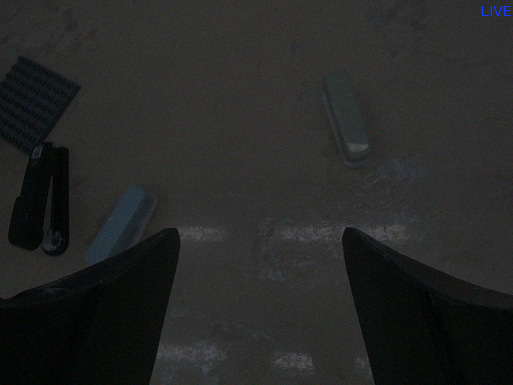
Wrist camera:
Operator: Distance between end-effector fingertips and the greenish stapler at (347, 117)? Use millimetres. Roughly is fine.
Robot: 233 millimeters.
